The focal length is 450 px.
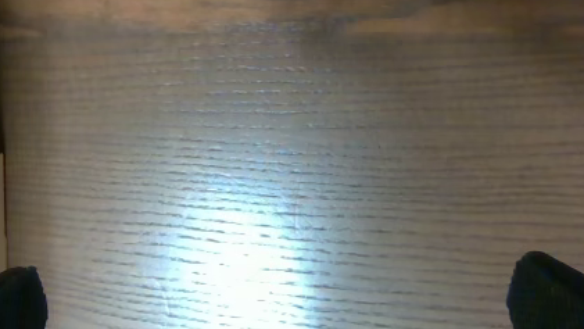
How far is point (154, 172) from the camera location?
203 mm

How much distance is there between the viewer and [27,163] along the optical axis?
21.4 cm

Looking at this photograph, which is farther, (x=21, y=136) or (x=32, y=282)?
(x=21, y=136)

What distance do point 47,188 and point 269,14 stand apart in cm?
13.8

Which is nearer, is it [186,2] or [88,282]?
[186,2]

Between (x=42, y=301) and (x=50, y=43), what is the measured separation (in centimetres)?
15.6

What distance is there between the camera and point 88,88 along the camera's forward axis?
199 millimetres

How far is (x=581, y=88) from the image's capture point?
0.164 meters

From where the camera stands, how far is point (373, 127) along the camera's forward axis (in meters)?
0.180

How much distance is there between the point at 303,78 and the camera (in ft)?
0.592

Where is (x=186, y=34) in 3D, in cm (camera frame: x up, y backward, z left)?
(5.5, -18.4, 4.5)

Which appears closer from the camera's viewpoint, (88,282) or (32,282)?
(32,282)

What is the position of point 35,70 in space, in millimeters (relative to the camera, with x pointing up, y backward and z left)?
(44, -201, 121)

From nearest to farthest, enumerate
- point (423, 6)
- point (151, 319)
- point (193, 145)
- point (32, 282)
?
point (32, 282)
point (423, 6)
point (193, 145)
point (151, 319)

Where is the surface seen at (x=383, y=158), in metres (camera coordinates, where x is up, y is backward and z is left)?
(0.002, -0.183, -0.036)

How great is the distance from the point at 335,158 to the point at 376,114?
0.025m

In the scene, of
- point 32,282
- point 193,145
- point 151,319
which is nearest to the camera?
point 32,282

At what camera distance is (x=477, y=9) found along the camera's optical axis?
0.535 ft

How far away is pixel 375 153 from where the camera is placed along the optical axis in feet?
0.600

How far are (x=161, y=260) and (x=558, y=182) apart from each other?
0.170 meters

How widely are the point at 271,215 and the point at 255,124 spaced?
0.041m

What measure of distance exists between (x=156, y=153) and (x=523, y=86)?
151 mm

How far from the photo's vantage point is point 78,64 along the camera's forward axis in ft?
0.646
